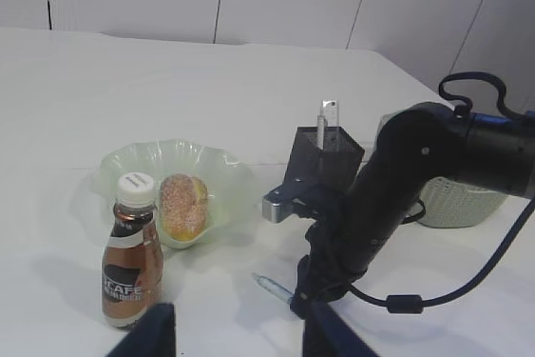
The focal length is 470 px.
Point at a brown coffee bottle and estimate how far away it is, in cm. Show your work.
Position in the image: (130, 258)
Edges: (105, 250), (161, 250)
Span in pixels = 161 − 105 = 56 px
Real span ≈ 5.0 cm
Depth = focal length × real span / span in pixels = 470 × 5.0 / 56 = 42.0 cm
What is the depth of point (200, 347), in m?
0.469
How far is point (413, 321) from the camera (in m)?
0.543
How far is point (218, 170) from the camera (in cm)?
67.7
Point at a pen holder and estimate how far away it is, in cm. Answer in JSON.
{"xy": [327, 154], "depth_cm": 61.2}
